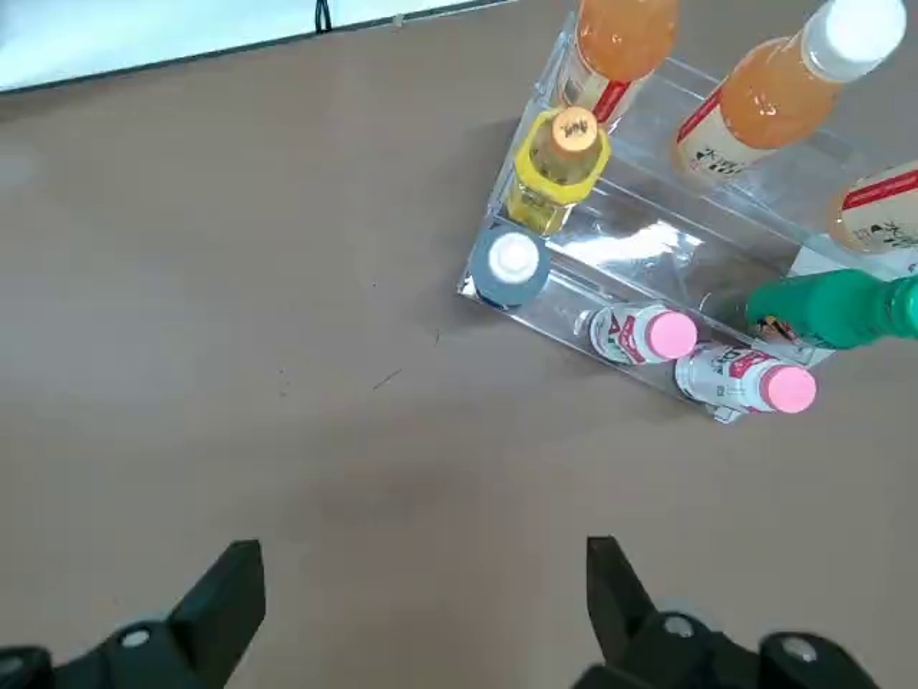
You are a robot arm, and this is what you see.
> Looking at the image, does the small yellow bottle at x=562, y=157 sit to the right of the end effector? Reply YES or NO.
YES.
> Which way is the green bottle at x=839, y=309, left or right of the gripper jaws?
Right.
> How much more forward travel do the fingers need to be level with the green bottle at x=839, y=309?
Approximately 275 mm.
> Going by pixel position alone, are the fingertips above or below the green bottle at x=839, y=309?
Below.
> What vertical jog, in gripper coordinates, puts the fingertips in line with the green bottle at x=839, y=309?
Up: 52 mm.
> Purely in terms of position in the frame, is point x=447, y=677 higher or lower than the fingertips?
Lower.
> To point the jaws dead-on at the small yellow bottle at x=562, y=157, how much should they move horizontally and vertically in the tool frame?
Right: 74 mm; up: 152 mm.
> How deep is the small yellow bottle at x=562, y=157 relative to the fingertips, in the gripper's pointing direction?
Approximately 221 mm.
